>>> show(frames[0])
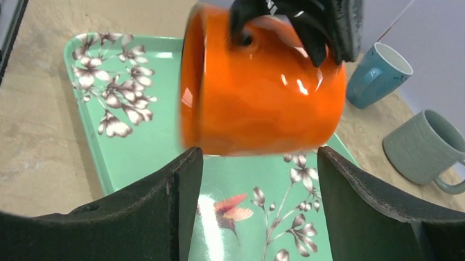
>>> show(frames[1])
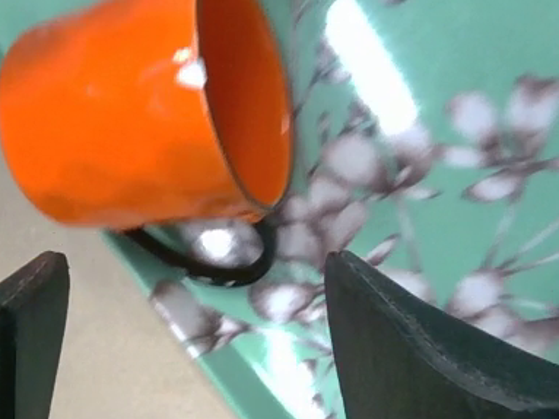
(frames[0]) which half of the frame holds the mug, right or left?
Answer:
right
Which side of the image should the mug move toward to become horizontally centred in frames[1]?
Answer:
right
